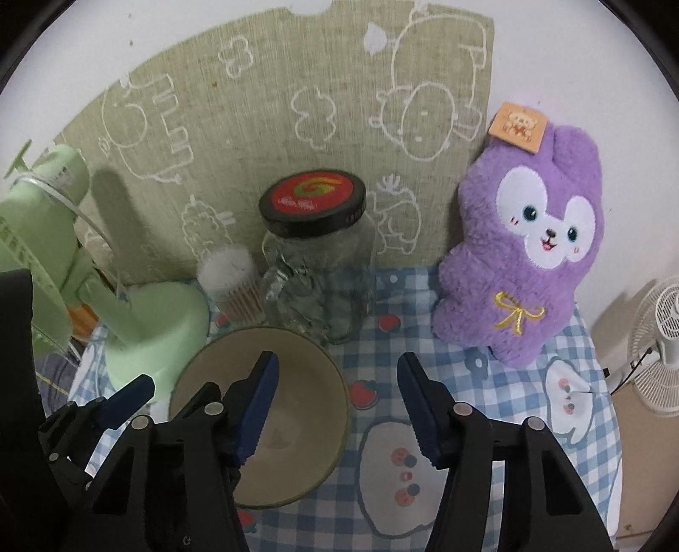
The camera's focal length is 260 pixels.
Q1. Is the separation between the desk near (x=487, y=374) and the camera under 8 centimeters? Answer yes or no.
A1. No

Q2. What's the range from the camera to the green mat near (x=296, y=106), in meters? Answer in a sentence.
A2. Seen from the camera, the green mat near (x=296, y=106) lies at a depth of 0.167 meters.

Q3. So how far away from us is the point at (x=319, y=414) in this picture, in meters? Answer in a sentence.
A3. The estimated depth of the point at (x=319, y=414) from the camera is 0.154 meters.

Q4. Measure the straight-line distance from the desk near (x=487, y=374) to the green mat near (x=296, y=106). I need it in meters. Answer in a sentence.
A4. Between the desk near (x=487, y=374) and the green mat near (x=296, y=106), the distance is 0.282 meters.

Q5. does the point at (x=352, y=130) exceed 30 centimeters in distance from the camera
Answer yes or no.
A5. No

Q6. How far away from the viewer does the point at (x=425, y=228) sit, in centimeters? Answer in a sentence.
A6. The camera sees the point at (x=425, y=228) at a depth of 25.3 centimeters.

